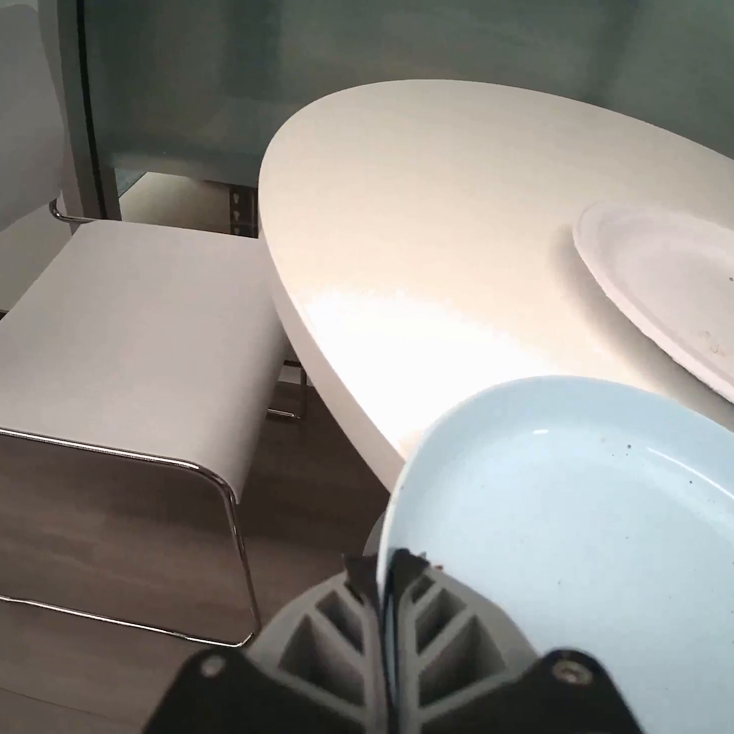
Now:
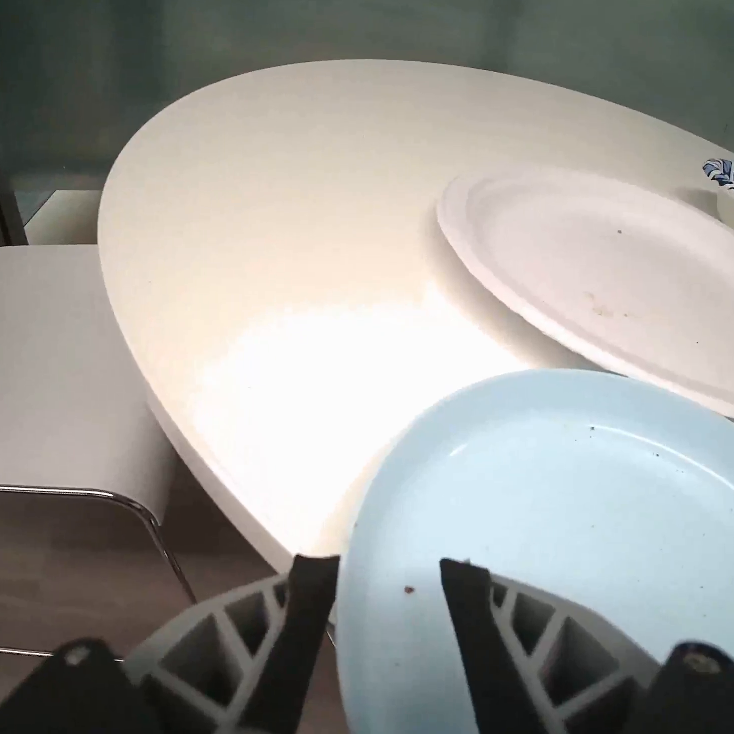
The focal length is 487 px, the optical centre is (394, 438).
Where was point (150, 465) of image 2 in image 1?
[236, 444]
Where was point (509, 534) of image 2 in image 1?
[647, 540]
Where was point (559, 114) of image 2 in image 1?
[661, 154]
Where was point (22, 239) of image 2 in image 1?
[117, 214]
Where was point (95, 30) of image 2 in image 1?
[213, 21]
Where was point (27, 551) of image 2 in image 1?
[84, 514]
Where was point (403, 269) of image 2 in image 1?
[537, 286]
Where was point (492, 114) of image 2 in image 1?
[601, 148]
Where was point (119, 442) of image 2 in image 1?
[207, 420]
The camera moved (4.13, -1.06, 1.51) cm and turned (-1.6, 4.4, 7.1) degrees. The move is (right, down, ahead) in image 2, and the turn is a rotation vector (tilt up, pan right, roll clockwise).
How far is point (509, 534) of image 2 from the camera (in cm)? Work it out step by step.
Match in image 1: (647, 540)
Lens distortion: too large to triangulate
Estimated depth ≈ 15.7 cm
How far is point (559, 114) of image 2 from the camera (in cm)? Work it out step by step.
Match in image 1: (661, 154)
Lens distortion: too large to triangulate
Estimated depth ≈ 54.5 cm
